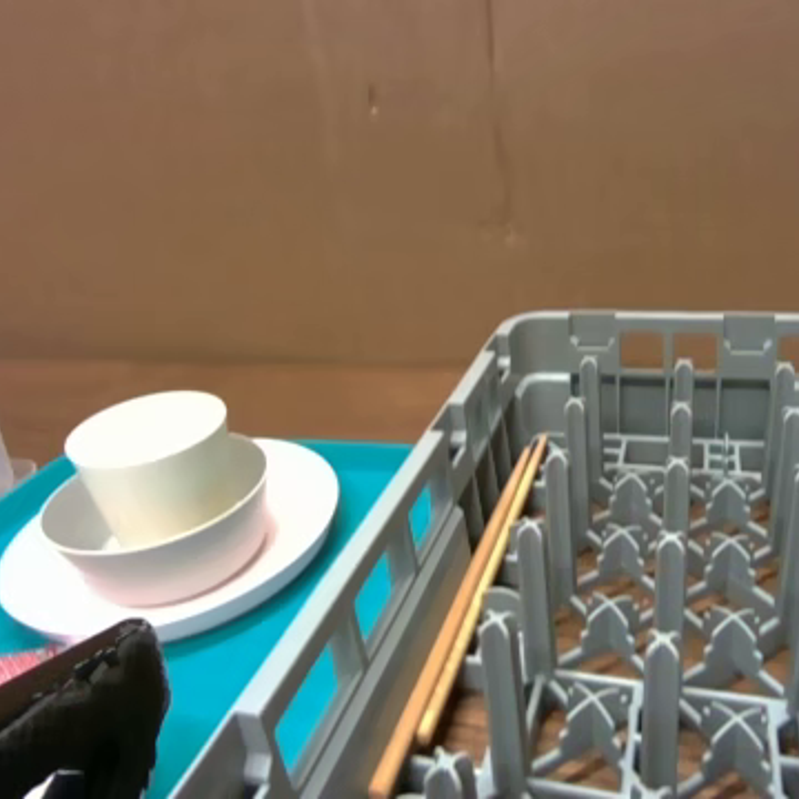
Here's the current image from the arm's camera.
Input: To widen the gap between the thin wooden stick at (522, 489) and the wooden chopstick at (389, 766) by moving only the wooden chopstick at (389, 766), should it be shoved left or right in the image?
1) right
2) left
Output: 2)
Input: Suppose the picture is spun 180°: on which side of the wooden chopstick at (389, 766) does the thin wooden stick at (522, 489) land, right or left?
1) right
2) left
Output: 2)
Input: If the image is revealed gradually from the bottom up, which of the wooden chopstick at (389, 766) or the thin wooden stick at (522, 489) appears last?
1) the wooden chopstick
2) the thin wooden stick
Output: 2)
